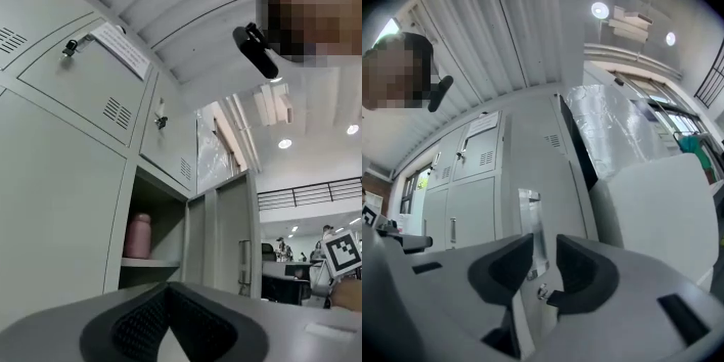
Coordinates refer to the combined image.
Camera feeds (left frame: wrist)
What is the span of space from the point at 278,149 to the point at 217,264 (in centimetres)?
709.0

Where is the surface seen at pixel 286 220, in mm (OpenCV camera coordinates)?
(3980, 1337, 5066)

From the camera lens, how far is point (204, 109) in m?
2.635

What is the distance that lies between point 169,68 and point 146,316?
6.336 feet

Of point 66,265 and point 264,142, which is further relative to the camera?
point 264,142

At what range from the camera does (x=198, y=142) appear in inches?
28.74

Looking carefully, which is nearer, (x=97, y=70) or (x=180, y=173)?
(x=97, y=70)

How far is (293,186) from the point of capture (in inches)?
211.83

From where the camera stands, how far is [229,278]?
304 millimetres

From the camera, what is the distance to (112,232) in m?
0.255

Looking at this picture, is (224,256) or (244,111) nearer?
(224,256)

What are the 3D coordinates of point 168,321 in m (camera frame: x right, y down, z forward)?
(-0.008, 0.099, 0.082)

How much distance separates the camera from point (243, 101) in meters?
4.390

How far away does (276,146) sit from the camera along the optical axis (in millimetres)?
5778

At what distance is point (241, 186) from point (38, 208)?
15.50 inches

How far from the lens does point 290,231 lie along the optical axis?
17.061 ft

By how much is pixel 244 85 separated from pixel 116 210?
1.659 metres
